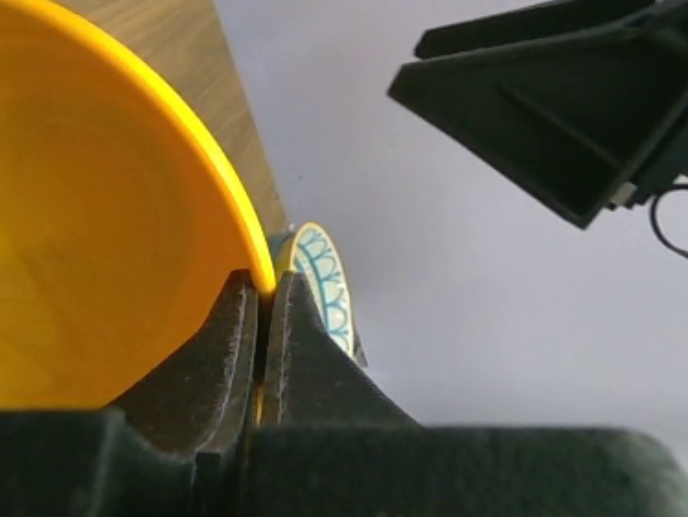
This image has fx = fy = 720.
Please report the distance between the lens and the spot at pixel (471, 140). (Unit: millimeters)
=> approx. 247 mm
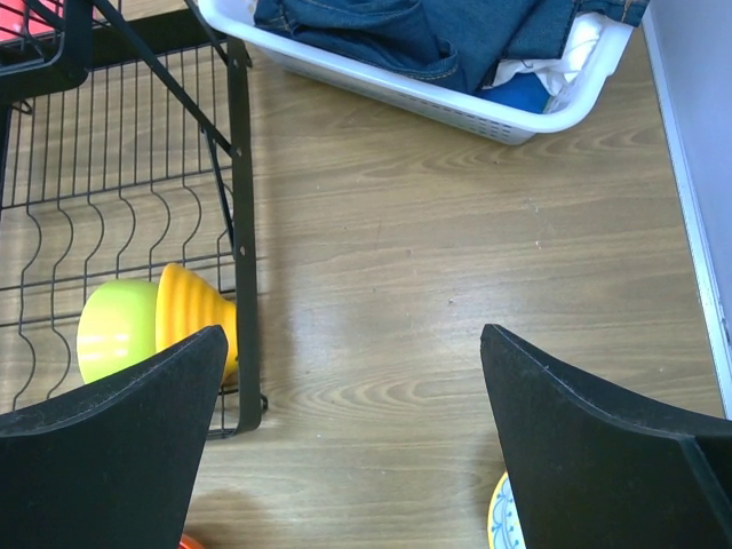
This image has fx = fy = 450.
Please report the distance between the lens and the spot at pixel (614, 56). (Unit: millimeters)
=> approx. 326 mm
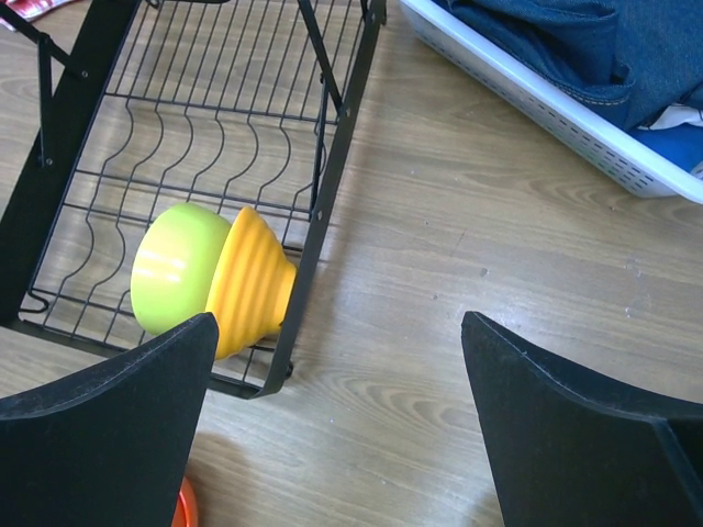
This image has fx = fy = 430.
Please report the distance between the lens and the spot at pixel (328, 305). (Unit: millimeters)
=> approx. 392 mm
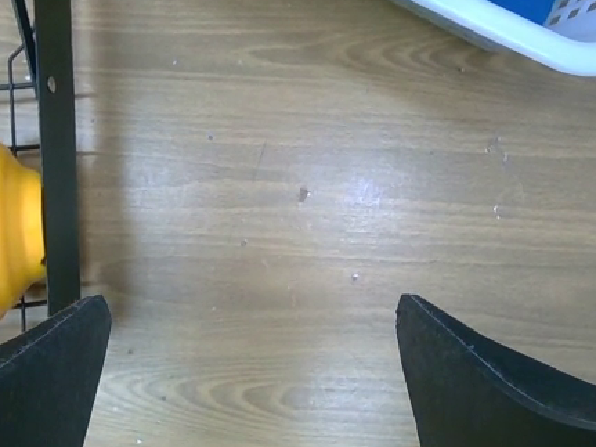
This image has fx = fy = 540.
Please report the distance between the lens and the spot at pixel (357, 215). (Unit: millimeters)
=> approx. 335 mm
